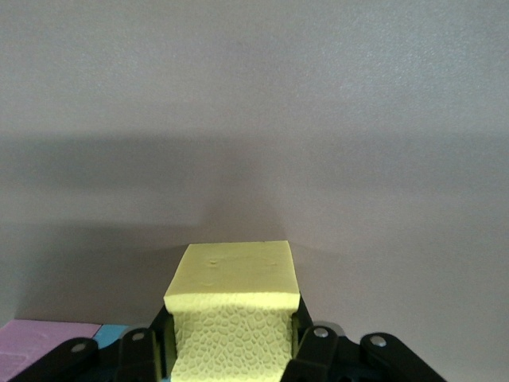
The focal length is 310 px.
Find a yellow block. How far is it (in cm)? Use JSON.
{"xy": [232, 296], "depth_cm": 12.6}
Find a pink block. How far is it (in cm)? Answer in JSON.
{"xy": [27, 340], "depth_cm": 19.2}
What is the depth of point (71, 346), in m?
0.104
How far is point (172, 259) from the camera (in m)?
0.189
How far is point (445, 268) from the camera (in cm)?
18.4
